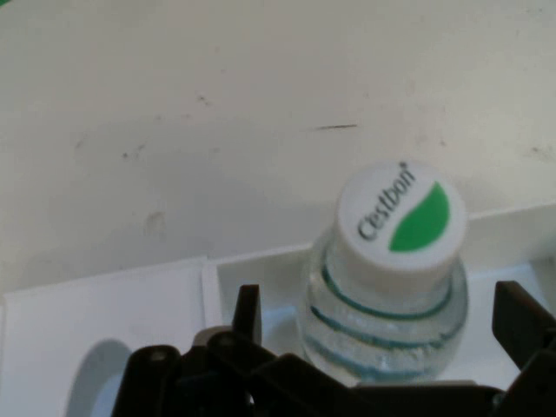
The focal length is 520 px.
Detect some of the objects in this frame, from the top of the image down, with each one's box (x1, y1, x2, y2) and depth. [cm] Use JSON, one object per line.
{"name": "clear plastic water bottle", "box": [297, 162, 467, 386], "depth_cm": 14.2}
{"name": "white box", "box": [203, 205, 556, 389], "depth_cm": 28.9}
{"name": "white box", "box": [0, 258, 206, 417], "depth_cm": 23.9}

